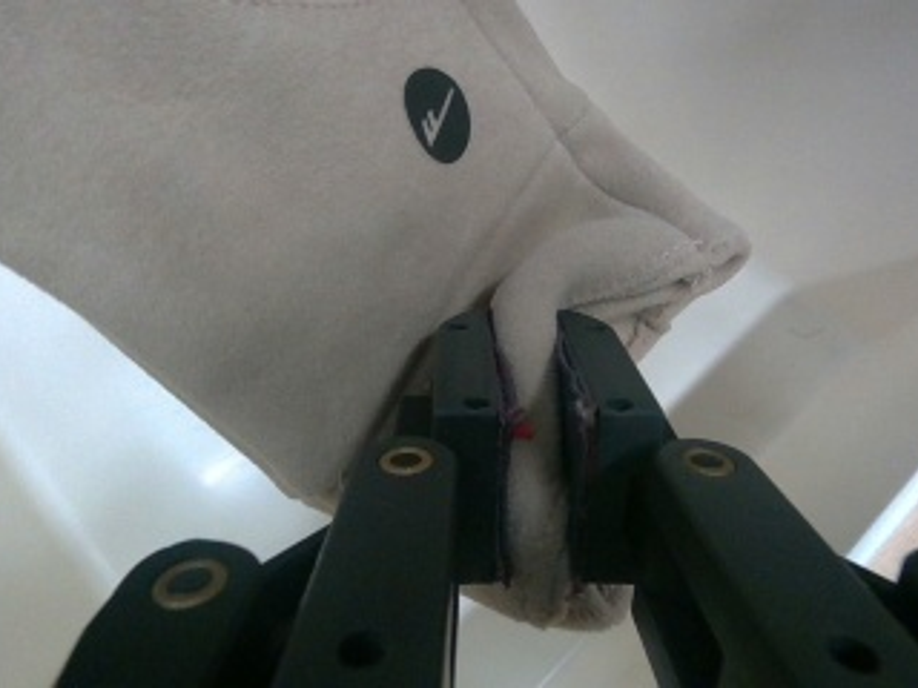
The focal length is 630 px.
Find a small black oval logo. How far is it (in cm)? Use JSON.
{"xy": [437, 110], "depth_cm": 11.8}
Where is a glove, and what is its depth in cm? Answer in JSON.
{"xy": [276, 179], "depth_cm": 10.3}
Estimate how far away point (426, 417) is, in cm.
8.8
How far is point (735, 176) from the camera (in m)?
0.203
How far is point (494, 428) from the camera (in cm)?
7.6
